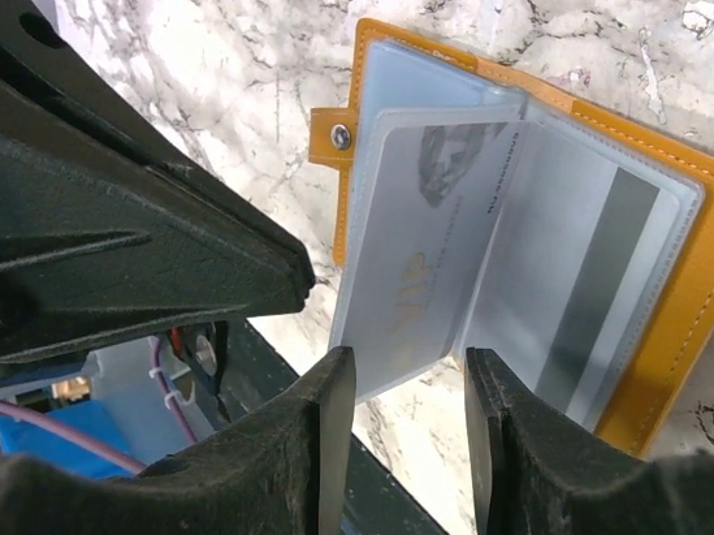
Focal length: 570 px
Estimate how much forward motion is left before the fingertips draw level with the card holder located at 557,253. roughly 2.7 cm
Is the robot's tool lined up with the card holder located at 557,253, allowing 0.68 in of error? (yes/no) no
